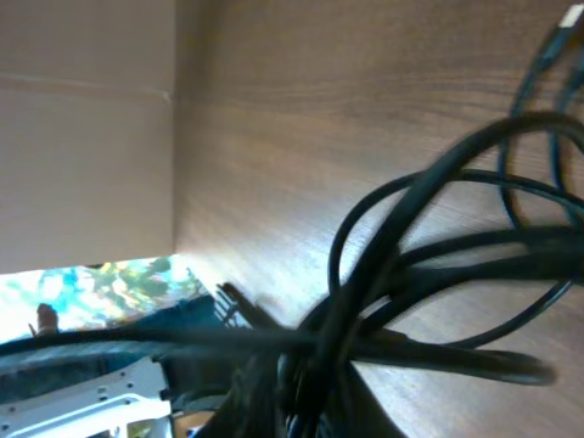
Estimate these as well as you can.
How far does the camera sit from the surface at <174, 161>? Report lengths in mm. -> 973 millimeters
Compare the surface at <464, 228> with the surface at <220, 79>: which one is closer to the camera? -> the surface at <464, 228>
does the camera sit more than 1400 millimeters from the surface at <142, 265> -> yep
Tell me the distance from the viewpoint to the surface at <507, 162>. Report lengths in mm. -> 274 millimeters
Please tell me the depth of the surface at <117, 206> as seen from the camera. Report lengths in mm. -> 945 millimeters
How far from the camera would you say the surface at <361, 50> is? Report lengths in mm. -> 393 millimeters
